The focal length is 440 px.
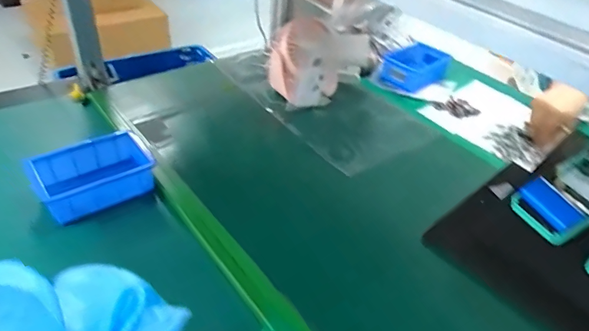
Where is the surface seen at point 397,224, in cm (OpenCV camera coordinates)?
(18.6, 10.6, 78.6)

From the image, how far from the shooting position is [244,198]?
2.359 ft

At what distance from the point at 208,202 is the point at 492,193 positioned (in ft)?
1.419

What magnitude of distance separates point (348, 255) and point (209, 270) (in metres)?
0.327

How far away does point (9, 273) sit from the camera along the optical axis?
0.281 meters

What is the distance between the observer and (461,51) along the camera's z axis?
1.738 meters

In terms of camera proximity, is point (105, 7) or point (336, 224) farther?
point (105, 7)

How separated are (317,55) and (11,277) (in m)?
0.575

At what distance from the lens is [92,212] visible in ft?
1.863

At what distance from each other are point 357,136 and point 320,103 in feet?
0.315

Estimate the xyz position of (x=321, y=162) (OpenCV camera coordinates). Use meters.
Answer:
(0.047, -0.006, 0.757)

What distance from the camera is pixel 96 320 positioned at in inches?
10.34

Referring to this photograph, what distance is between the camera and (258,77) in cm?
87.5

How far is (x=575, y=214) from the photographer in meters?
0.517

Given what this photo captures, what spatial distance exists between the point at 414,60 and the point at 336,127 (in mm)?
343

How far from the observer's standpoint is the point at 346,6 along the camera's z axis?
0.941 m

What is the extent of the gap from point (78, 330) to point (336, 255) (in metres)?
0.571

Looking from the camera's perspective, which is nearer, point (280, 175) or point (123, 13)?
point (280, 175)

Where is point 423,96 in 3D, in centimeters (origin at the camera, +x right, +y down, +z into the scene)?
(26.8, -14.3, 91.1)

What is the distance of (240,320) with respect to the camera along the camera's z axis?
49.0cm

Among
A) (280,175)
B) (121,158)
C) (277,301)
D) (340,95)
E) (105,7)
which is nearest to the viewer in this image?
(277,301)

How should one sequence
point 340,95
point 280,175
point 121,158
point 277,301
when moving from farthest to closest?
point 340,95
point 280,175
point 121,158
point 277,301

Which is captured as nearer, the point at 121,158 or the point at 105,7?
the point at 121,158
